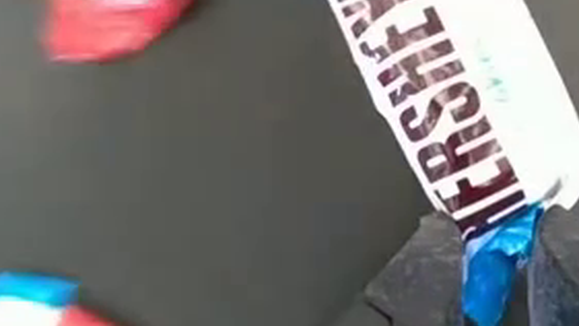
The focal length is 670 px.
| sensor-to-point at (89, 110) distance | 0.318 meters |
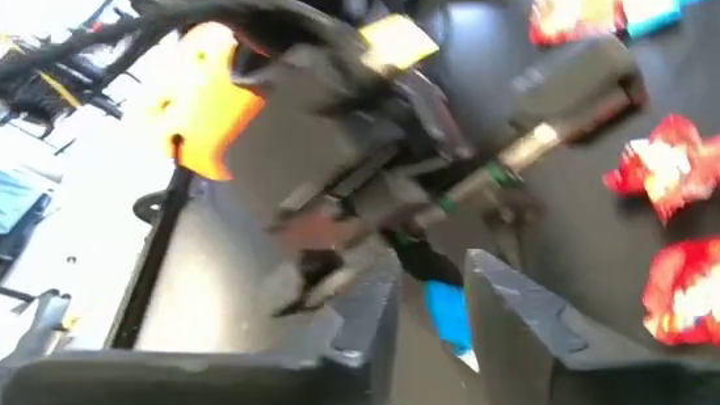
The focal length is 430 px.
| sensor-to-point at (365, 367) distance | 0.067 meters |
